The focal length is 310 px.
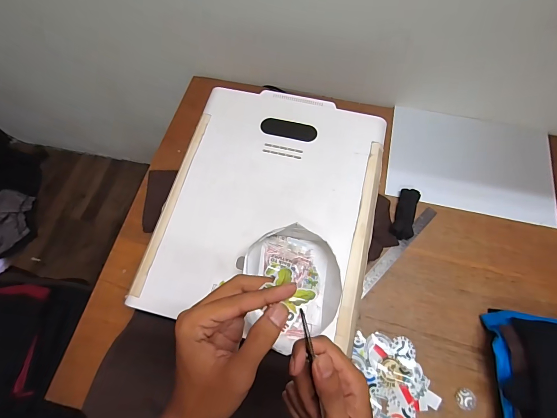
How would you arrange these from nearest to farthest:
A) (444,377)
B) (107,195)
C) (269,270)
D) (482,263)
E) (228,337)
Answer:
(228,337)
(269,270)
(444,377)
(482,263)
(107,195)

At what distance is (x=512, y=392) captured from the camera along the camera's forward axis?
0.576m

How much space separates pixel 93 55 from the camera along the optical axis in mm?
1627

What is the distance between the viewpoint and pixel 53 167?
1.845m

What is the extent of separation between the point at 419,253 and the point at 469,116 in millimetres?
468

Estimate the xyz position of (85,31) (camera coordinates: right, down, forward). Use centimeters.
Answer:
(-97.7, -90.0, 158.7)

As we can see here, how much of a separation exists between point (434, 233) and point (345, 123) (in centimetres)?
34.7

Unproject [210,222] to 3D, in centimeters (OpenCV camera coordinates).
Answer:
(-13.6, 2.6, 62.5)

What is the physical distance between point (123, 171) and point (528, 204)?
1.858 m

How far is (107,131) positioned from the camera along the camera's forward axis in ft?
6.000

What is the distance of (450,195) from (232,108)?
702 mm

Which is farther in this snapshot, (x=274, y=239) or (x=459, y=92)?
(x=459, y=92)

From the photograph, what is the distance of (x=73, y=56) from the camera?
1590 millimetres

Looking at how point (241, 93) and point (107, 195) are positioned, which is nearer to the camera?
point (241, 93)

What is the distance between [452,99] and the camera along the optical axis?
0.930 metres

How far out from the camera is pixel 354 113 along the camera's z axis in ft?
2.248

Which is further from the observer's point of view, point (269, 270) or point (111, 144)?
point (111, 144)

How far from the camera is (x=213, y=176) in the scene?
2.117 ft

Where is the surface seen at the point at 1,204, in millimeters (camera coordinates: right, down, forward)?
(-1456, -26, 1649)

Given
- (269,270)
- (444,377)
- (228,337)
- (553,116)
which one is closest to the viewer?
(228,337)

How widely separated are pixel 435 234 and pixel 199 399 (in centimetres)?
68.5

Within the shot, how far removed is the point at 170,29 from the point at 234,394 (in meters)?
2.004

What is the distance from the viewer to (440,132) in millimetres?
964
